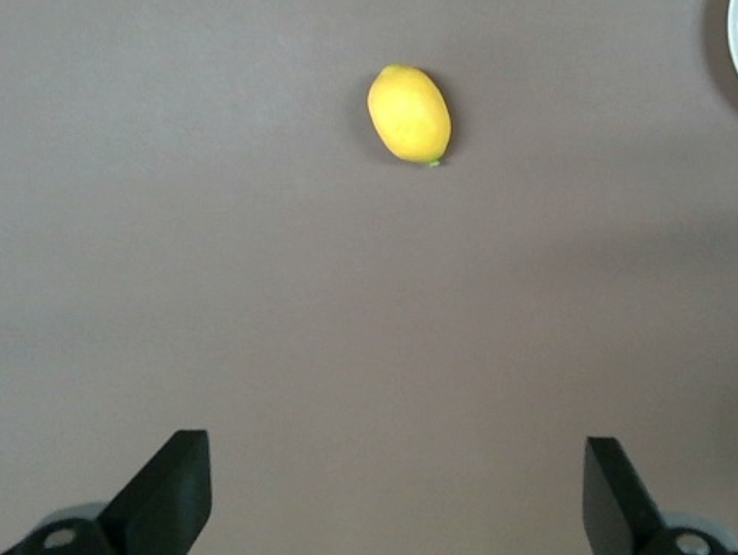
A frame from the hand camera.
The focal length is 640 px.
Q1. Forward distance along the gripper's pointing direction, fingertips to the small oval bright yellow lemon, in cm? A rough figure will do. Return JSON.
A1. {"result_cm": 37}

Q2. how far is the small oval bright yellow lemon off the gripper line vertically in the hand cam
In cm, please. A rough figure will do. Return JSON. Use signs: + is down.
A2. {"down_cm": -13}

